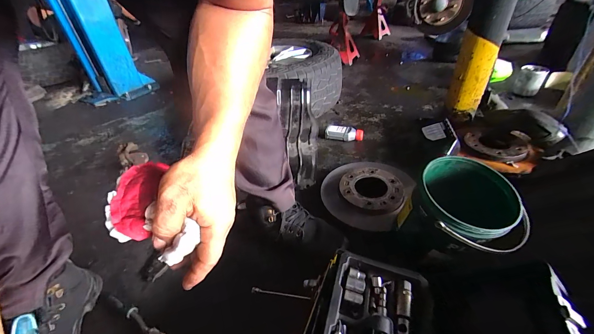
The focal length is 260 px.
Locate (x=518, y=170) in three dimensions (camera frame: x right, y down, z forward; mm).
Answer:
(699, 12, 807)

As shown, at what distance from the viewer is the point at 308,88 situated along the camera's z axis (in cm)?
101.0

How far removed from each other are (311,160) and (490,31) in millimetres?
773

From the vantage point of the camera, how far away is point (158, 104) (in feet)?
5.937

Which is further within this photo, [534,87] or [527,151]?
[534,87]

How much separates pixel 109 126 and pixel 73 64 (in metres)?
1.076

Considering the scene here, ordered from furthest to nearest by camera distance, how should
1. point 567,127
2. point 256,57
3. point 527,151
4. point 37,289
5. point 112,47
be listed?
point 112,47, point 527,151, point 567,127, point 37,289, point 256,57

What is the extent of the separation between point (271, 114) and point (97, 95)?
1.740m

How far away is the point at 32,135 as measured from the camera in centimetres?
40.2

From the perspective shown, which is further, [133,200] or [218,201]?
[133,200]

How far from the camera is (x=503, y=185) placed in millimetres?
499

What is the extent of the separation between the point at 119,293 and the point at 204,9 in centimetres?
64.9

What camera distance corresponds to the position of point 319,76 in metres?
1.116

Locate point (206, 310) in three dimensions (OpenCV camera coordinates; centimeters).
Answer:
(-19.0, 30.2, 53.7)

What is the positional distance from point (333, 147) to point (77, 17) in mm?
1688

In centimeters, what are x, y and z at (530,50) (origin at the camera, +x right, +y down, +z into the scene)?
(187.6, -93.6, 205.4)

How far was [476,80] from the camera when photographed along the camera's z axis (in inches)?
38.06

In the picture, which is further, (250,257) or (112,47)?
(112,47)

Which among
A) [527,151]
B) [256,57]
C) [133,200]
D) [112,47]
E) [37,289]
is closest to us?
[133,200]

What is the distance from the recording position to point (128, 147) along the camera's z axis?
3.111 ft

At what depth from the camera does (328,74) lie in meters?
1.159

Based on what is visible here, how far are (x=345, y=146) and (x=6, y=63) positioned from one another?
2.916 feet

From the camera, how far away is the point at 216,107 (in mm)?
285
